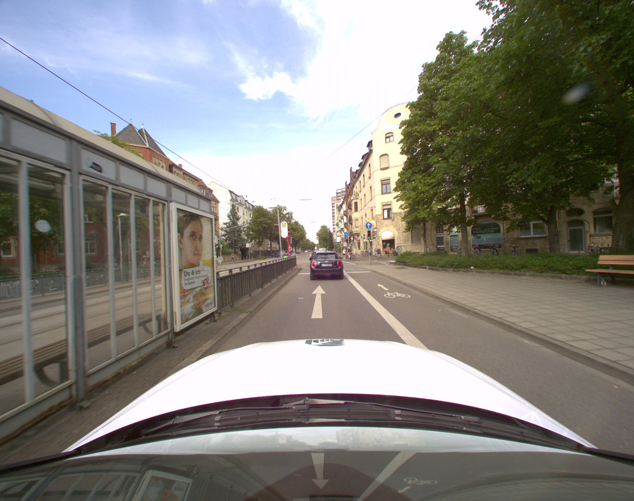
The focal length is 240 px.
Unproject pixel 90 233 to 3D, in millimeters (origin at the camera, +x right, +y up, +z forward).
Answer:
(-2198, 151, 2258)

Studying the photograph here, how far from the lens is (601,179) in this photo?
8558 mm

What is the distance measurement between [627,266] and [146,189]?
37.5 ft

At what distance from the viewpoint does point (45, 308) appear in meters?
1.87

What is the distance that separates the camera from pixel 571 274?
7668mm

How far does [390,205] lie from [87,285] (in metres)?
33.1

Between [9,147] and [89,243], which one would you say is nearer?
[9,147]

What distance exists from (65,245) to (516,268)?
12.2 metres

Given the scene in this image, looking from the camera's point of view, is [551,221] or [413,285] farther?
[551,221]

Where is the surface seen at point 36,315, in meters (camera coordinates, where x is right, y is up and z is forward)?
(-2.18, -0.50, 1.81)

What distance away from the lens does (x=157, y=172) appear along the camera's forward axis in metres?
3.17

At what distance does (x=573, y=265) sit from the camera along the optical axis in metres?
7.83

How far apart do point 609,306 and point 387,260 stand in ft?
67.2

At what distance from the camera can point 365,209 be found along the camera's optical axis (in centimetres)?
4200

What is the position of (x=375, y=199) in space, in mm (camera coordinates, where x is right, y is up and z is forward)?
(7698, 7084, 34072)

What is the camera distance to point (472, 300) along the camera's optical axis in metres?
5.95

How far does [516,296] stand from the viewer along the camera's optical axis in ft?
19.8

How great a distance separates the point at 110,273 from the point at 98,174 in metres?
1.00

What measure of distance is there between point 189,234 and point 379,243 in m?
31.2

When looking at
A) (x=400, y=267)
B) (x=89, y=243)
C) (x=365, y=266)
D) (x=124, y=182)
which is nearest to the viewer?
(x=89, y=243)

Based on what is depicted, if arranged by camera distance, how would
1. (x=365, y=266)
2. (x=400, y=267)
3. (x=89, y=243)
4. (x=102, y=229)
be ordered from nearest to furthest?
(x=89, y=243) < (x=102, y=229) < (x=400, y=267) < (x=365, y=266)

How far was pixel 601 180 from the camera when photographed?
850cm

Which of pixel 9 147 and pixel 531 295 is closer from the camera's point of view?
pixel 9 147
